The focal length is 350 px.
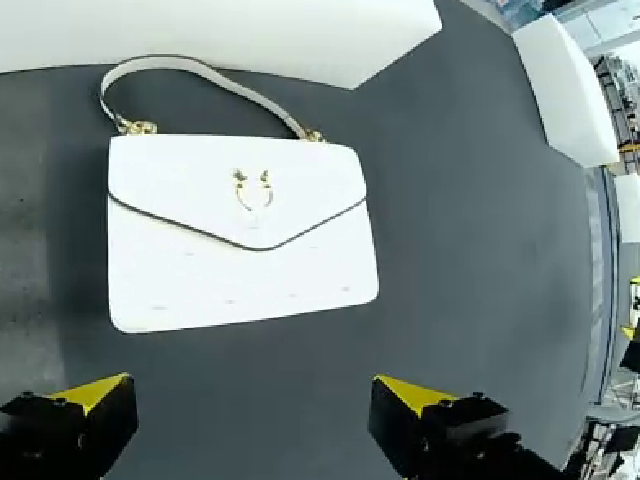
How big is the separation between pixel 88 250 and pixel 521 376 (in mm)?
683

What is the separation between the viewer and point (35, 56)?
0.597ft

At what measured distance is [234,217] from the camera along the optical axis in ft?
0.725

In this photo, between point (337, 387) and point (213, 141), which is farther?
point (337, 387)

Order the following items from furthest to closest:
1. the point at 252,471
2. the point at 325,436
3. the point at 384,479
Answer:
the point at 384,479 → the point at 325,436 → the point at 252,471

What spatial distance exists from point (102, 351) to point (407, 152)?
1.261 ft

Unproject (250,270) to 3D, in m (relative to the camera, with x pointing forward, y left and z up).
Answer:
(0.225, 0.046, -0.020)

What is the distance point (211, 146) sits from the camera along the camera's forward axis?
227 mm

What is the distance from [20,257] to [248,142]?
20.4cm

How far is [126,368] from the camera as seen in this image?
232 millimetres

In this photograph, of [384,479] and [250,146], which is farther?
[384,479]

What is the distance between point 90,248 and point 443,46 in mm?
581

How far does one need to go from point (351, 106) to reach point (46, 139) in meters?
0.309

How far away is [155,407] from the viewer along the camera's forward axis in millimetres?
240

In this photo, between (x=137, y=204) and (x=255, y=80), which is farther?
(x=255, y=80)

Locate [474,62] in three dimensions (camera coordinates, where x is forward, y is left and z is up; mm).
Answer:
(540, -303, 327)

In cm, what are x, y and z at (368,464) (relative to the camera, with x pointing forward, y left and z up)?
(34.2, -6.9, -25.8)

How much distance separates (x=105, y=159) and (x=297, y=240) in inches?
6.73

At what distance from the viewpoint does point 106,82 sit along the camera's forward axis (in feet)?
0.764

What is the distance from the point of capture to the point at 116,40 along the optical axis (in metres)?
0.202

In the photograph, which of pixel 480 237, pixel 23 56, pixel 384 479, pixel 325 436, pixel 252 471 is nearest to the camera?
pixel 23 56

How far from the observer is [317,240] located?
0.254 metres

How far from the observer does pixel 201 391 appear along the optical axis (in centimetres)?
26.1
